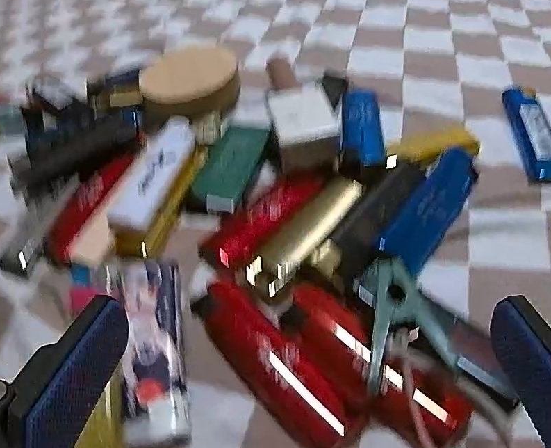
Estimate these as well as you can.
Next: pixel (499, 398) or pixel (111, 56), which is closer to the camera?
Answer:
Pixel (499, 398)
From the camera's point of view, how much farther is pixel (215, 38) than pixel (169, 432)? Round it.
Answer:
21 centimetres
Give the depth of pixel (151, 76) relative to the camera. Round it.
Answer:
26 centimetres
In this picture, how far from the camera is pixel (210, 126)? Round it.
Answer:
25 centimetres
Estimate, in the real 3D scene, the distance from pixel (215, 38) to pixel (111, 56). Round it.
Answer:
9 centimetres
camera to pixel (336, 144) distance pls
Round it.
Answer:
21 centimetres
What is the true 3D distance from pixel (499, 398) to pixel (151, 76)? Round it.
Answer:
26 centimetres
